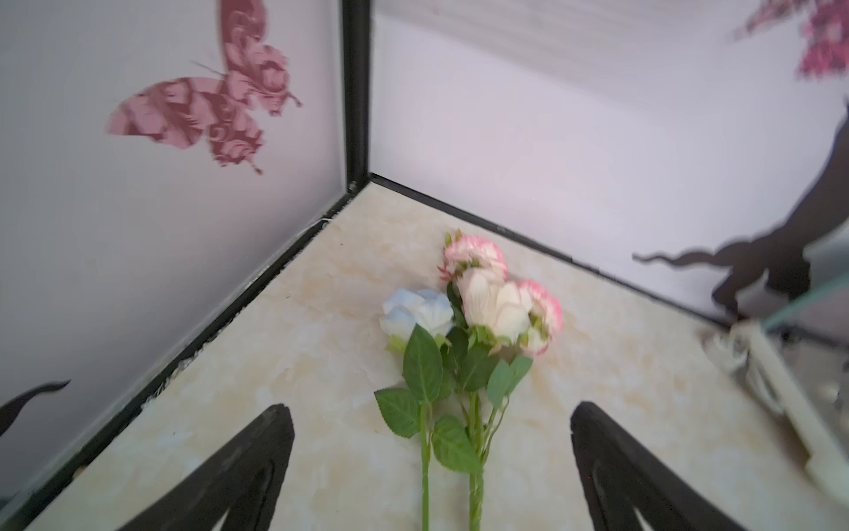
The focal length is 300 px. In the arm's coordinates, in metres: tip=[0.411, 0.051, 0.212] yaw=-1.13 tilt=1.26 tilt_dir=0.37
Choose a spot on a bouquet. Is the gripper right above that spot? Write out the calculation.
Bouquet: at (470, 336)
Where the gripper would land: (372, 509)
Error right in the picture ≈ 0.075 m
Error up in the picture ≈ 0.122 m
Picture right, in the arm's axes = (cos(yaw), sin(yaw)) = (cos(-1.13), sin(-1.13)) = (0.427, -0.904)
Picture up, in the arm's axes = (-sin(yaw), cos(yaw)) = (0.904, 0.427)
Move = error right · picture right + error up · picture up = 0.075 · (0.427, -0.904) + 0.122 · (0.904, 0.427) = (0.142, -0.016) m
Target = tip + move = (0.411, 0.051) + (0.142, -0.016) = (0.553, 0.035) m
Length of the move = √(0.142² + (-0.016)²) = 0.143 m
Lined up (within 0.02 m)? 0.143 ≥ 0.02, so no
